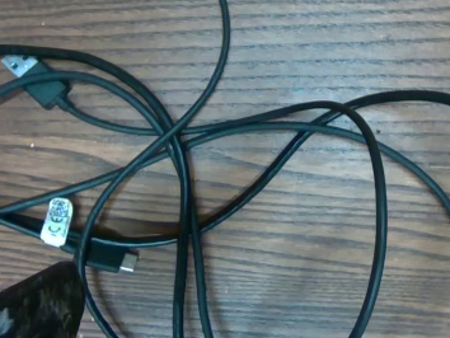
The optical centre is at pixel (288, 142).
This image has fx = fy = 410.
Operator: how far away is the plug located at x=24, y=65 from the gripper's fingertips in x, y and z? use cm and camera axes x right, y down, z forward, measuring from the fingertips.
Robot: -12.2, -7.0, 9.7
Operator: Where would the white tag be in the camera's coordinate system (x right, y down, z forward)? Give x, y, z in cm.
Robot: -10.2, 3.0, 18.5
